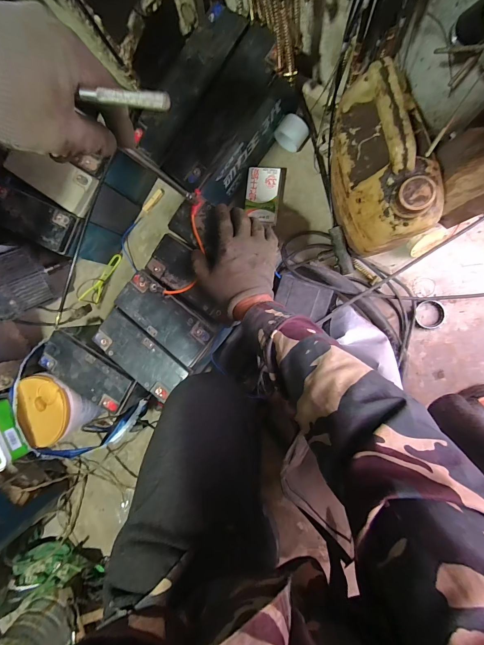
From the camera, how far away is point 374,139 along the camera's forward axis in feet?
1.245

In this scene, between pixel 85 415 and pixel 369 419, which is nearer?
pixel 369 419

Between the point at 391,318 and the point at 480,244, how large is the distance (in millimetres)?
213

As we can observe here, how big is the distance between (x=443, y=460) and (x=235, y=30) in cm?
62.1

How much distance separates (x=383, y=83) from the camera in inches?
12.58

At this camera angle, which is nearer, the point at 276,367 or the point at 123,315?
the point at 276,367

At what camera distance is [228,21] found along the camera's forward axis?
445mm

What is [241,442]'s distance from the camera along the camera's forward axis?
45.5cm

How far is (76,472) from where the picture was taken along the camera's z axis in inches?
28.84

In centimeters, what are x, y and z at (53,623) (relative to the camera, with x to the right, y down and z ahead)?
(-39.8, 63.3, 66.8)

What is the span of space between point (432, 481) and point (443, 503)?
0.013m

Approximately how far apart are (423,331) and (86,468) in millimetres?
802

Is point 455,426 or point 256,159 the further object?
point 256,159

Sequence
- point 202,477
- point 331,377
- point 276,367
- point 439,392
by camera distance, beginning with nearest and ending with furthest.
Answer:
point 331,377 < point 276,367 < point 202,477 < point 439,392

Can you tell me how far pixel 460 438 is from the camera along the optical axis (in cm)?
39.1

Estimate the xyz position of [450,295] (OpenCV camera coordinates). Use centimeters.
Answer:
(40.1, -5.4, 56.9)

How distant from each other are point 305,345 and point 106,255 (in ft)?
1.683

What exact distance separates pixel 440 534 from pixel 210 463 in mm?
283

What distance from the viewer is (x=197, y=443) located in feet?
1.374

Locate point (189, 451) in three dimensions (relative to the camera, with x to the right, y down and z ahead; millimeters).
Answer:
(-71, 173, 415)

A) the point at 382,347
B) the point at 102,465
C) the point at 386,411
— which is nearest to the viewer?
the point at 386,411

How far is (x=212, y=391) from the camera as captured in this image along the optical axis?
17.48 inches

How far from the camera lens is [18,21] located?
0.530ft
